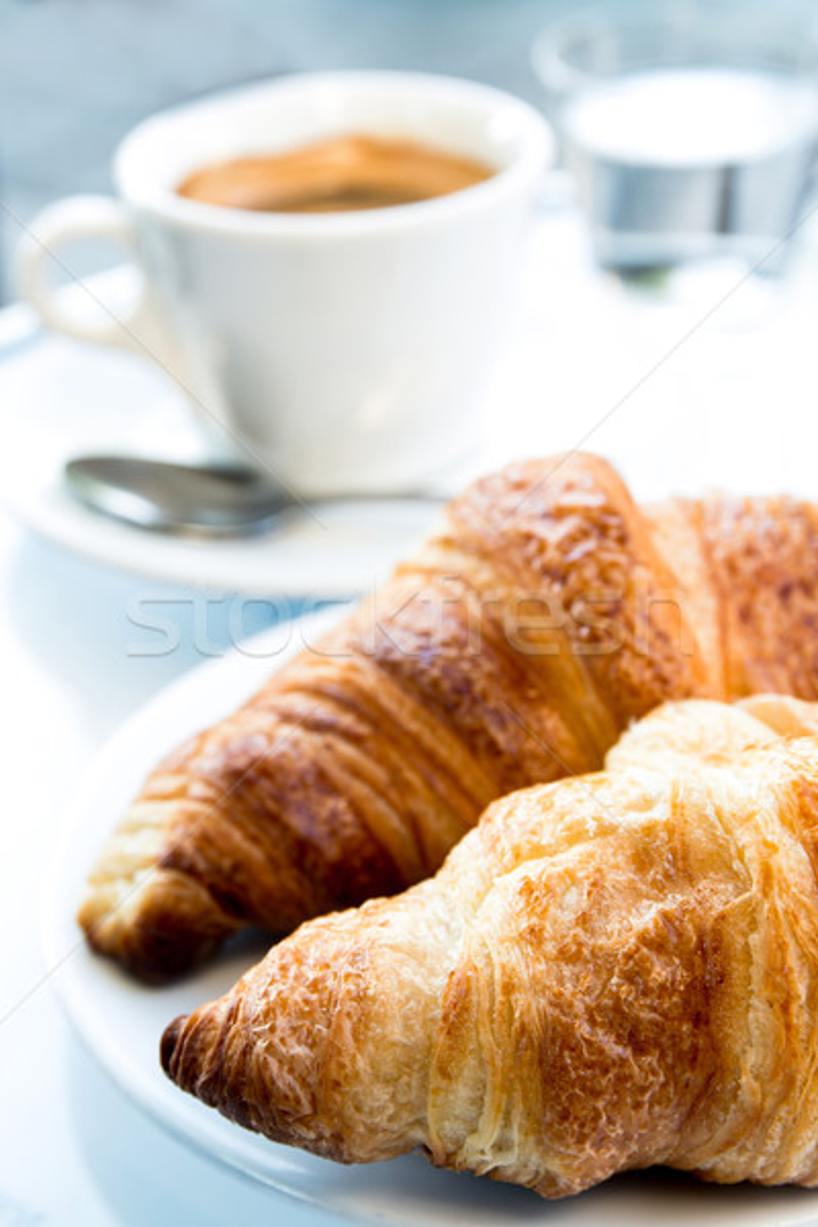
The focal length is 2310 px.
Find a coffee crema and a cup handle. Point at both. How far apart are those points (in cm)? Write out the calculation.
Coffee crema: pixel (336, 176), depth ≈ 51.0 cm
Cup handle: pixel (66, 305), depth ≈ 53.1 cm
Difference in the image plane ≈ 6.8 cm
Depth difference = 53.1 - 51.0 = 2.1 cm
Total distance = √(difference in the image plane² + depth difference²) = √(6.8² + 2.1²) = 7.1 cm
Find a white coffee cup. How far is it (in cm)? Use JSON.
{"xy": [313, 285], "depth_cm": 46.1}
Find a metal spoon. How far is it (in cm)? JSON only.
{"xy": [189, 493], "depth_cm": 47.2}
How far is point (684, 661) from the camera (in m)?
0.367
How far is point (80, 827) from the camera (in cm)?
37.9
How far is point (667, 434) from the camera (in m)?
0.512
